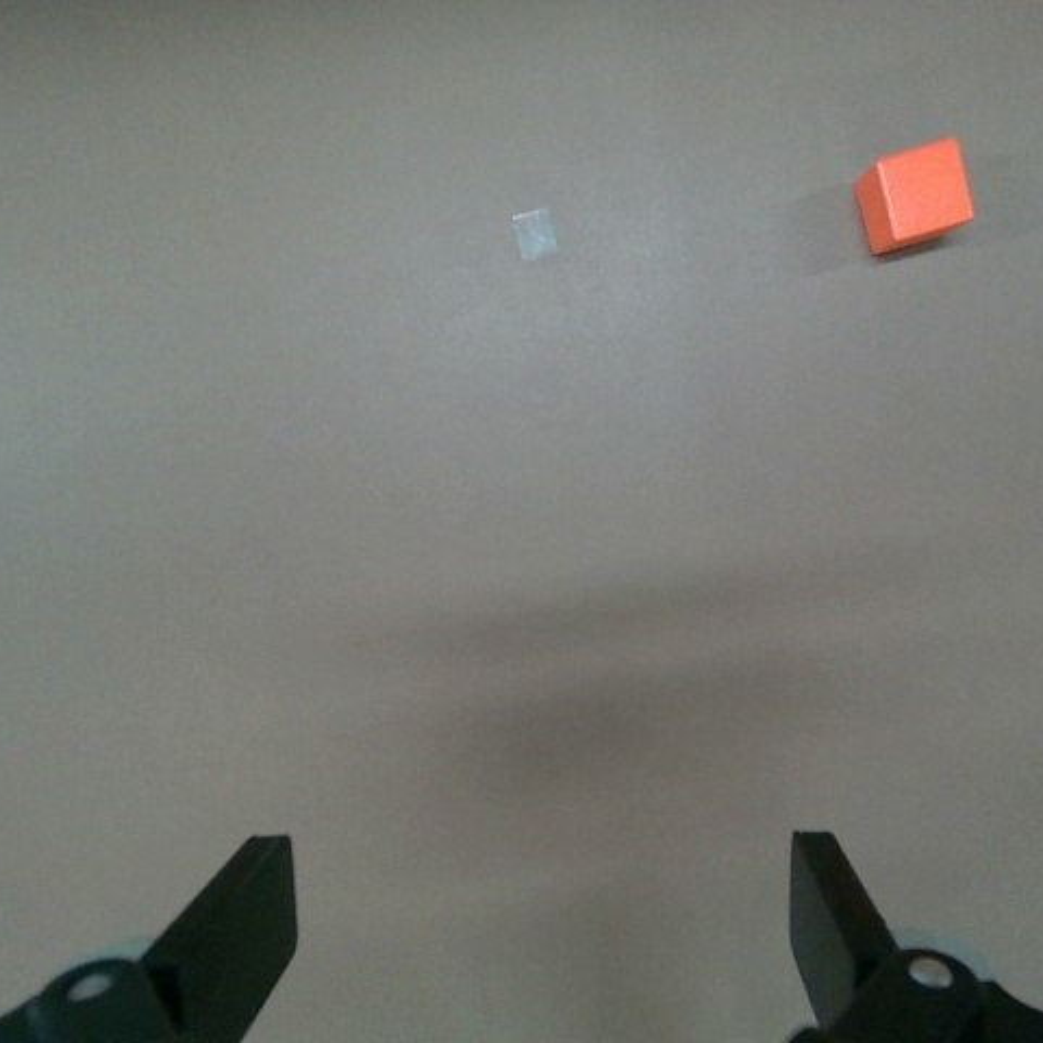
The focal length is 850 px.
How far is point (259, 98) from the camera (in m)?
0.537
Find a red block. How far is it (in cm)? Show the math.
Position in the image: (911, 196)
Endpoints: (902, 153), (927, 241)
Apparent span = √((927 - 902)² + (241 - 153)²) = 91 px
Physical span ≈ 5.3 cm
Depth = focal length · physical span / apparent span = 850 · 5.3 / 91 = 49.5 cm
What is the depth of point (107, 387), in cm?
56.5
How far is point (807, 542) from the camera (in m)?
0.569
